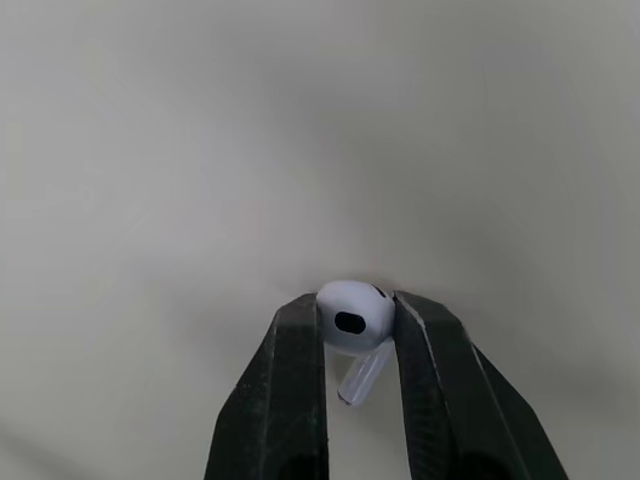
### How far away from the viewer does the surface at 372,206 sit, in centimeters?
11.1 centimeters from the camera.

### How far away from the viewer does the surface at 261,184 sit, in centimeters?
11.3 centimeters from the camera.

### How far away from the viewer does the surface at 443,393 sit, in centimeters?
6.6 centimeters from the camera.

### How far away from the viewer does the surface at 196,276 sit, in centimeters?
12.1 centimeters from the camera.

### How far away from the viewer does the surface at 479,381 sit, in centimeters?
6.8 centimeters from the camera.

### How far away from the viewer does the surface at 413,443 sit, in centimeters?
7.5 centimeters from the camera.

